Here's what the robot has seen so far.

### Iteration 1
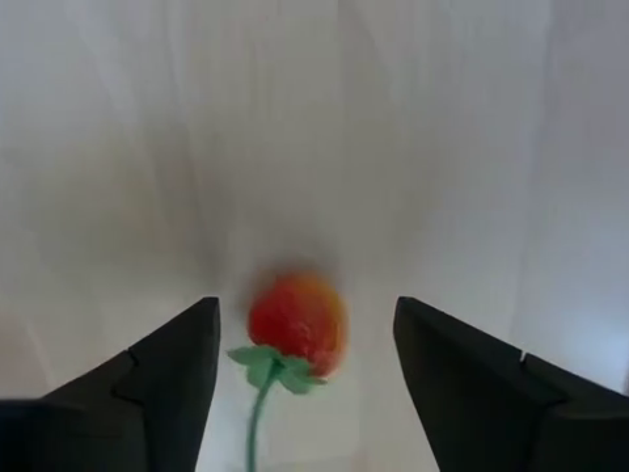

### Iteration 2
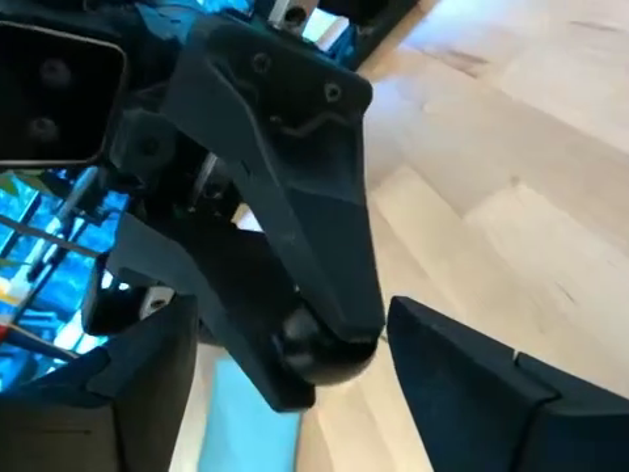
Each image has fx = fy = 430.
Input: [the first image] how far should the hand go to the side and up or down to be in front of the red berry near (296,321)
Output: left: 0.0cm / down: 0.1cm
